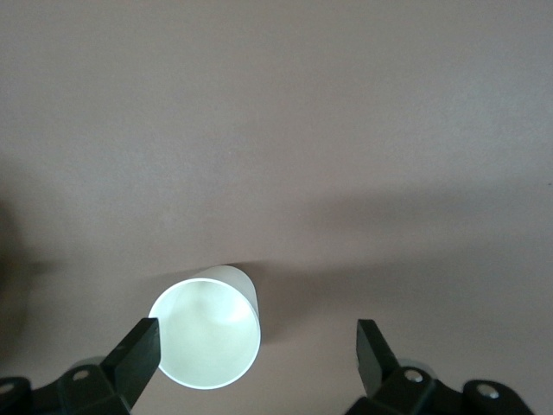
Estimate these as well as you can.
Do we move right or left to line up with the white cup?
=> left
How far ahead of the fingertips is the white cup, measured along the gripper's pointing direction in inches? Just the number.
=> 5.3
